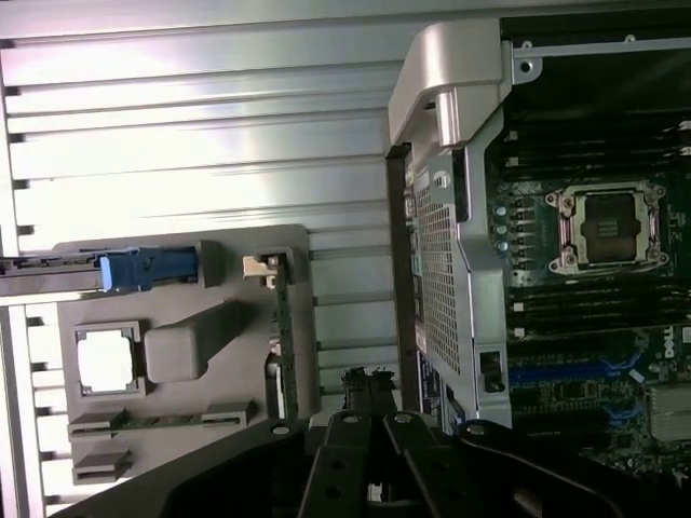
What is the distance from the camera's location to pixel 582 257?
1.134 ft

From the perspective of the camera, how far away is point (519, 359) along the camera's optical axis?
1.153 feet

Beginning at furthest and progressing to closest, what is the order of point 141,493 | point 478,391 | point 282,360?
point 282,360 > point 478,391 > point 141,493

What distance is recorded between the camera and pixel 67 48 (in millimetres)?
360

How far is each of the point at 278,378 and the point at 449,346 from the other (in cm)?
11.8

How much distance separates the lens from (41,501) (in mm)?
373

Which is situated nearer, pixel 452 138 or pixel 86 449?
pixel 452 138

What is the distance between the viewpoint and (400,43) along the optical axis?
0.357 meters

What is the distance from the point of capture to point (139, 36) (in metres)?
0.359

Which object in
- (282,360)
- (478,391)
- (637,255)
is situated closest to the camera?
(478,391)

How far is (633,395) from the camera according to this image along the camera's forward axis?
35.5 centimetres

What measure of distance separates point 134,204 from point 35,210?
0.088 m

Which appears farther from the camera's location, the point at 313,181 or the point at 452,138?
the point at 313,181

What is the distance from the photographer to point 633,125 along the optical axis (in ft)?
1.134

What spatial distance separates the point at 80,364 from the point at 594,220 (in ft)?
1.439

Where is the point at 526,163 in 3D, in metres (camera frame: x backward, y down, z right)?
(-0.343, -0.082, 0.148)

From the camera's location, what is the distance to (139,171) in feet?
1.193

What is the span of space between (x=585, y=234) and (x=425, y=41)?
23.1 cm

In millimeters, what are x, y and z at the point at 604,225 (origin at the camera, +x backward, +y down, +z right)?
(-347, -32, 214)

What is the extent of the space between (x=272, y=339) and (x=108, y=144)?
229 millimetres

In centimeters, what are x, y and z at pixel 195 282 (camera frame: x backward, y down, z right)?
(-32.5, 1.4, -11.3)

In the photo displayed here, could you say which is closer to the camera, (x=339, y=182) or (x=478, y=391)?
(x=478, y=391)

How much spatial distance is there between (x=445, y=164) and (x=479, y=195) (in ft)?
0.078
